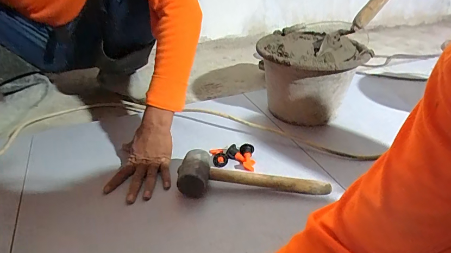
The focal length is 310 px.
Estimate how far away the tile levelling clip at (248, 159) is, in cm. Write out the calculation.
Edge pixels: (246, 143), (248, 171)
True size ≈ 6.2 cm
Size in pixels = √((248 - 246)² + (171 - 143)²) = 28 px
Distance from the camera = focal length × true size / size in pixels = 310 × 6.2 / 28 = 68.6 cm
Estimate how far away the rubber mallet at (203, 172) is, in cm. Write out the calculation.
Edge pixels: (176, 182), (330, 183)
True size ≈ 30.7 cm
Size in pixels = √((330 - 176)² + (183 - 182)²) = 154 px
Distance from the camera = focal length × true size / size in pixels = 310 × 30.7 / 154 = 61.8 cm
